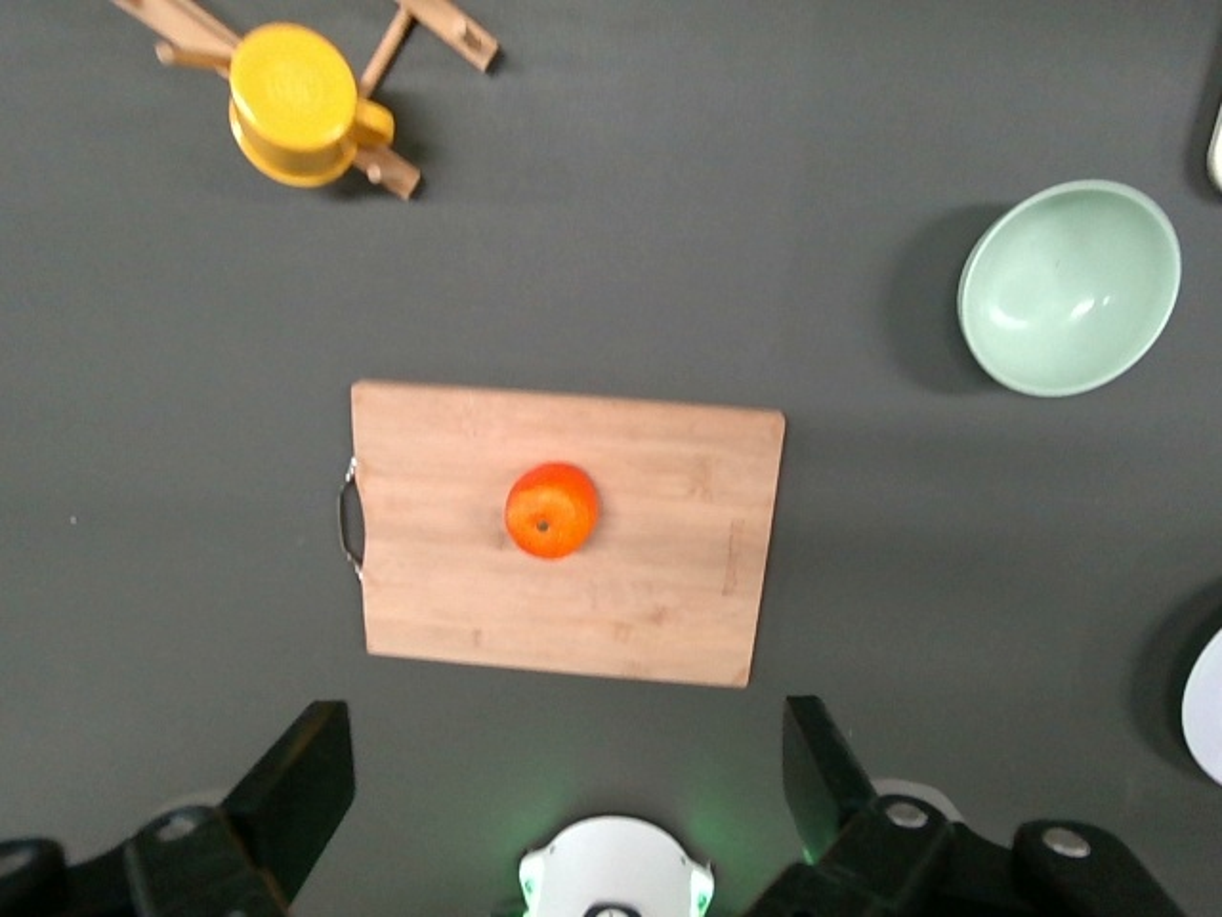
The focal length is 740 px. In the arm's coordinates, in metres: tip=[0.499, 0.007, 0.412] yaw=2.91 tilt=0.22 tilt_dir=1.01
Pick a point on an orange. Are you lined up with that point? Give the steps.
Orange: pixel (550, 511)
Where the gripper would land: (642, 385)
Gap right in the picture ≈ -0.062 m
Gap up in the picture ≈ -0.075 m
Picture right, in the arm's axes = (cos(yaw), sin(yaw)) = (cos(2.91), sin(2.91)) = (-0.973, 0.230)
Picture up, in the arm's axes = (-sin(yaw), cos(yaw)) = (-0.230, -0.973)
Move = gap right × picture right + gap up × picture up = -0.062 × (-0.973, 0.230) + (-0.075) × (-0.230, -0.973) = (0.078, 0.059) m
Target = tip + move = (0.499, 0.007) + (0.078, 0.059) = (0.577, 0.066) m
Length of the move = √(0.078² + 0.059²) = 0.098 m
Lined up (within 0.02 m)? 0.098 ≥ 0.02, so no
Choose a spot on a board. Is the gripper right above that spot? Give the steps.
Board: pixel (650, 574)
Where the gripper would land: (642, 385)
Gap right in the picture ≈ 0.005 m
Gap up in the picture ≈ -0.151 m
Picture right, in the arm's axes = (cos(yaw), sin(yaw)) = (cos(2.91), sin(2.91)) = (-0.973, 0.230)
Picture up, in the arm's axes = (-sin(yaw), cos(yaw)) = (-0.230, -0.973)
Move = gap right × picture right + gap up × picture up = 0.005 × (-0.973, 0.230) + (-0.151) × (-0.230, -0.973) = (0.030, 0.148) m
Target = tip + move = (0.499, 0.007) + (0.030, 0.148) = (0.529, 0.155) m
Length of the move = √(0.030² + 0.148²) = 0.151 m
Lined up (within 0.02 m)? 0.151 ≥ 0.02, so no
